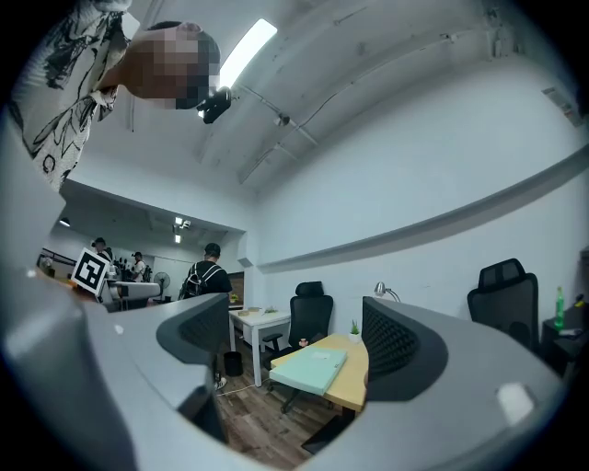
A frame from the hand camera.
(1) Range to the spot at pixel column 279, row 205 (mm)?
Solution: Approximately 2223 mm.
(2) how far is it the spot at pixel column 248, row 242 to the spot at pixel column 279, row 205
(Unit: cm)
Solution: The distance is about 87.3 cm.
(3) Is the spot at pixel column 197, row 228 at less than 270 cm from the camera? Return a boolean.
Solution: false
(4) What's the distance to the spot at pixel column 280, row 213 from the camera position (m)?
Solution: 2.149 m or so.
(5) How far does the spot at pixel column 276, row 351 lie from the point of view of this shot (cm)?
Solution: It's 115.0 cm away.
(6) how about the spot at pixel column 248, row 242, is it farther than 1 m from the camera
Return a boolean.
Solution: true
